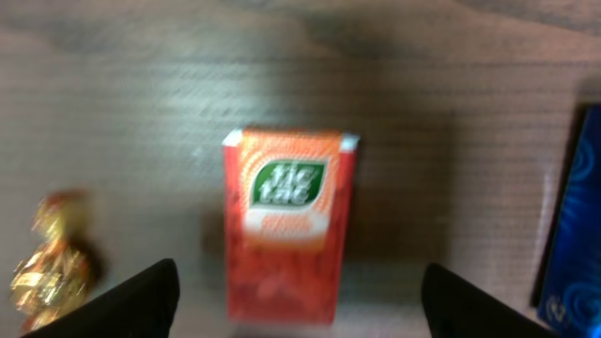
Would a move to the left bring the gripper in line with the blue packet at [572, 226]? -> No
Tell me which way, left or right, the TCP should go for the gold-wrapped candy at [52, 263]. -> Left
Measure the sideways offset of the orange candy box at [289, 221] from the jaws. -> 0.2 cm to the left
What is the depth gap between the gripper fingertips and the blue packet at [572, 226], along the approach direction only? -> About 1.6 cm
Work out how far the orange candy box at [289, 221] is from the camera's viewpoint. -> About 9.3 cm
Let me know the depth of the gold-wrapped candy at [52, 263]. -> About 10.2 cm
